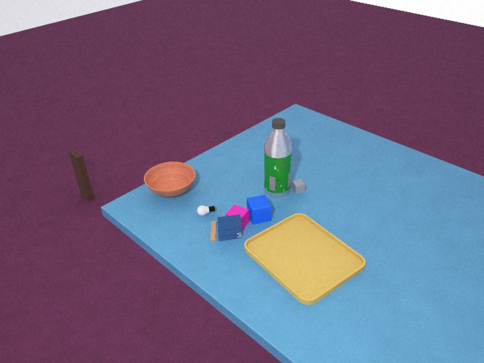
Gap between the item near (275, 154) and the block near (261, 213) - 4.7 centimeters
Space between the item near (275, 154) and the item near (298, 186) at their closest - 0.6 centimeters
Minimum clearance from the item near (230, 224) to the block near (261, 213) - 3.9 centimeters
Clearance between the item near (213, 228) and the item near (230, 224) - 0.6 centimeters
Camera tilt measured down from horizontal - 36 degrees
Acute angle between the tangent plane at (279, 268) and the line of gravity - 90 degrees
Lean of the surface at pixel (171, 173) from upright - 41 degrees
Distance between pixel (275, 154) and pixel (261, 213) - 13.7 centimeters
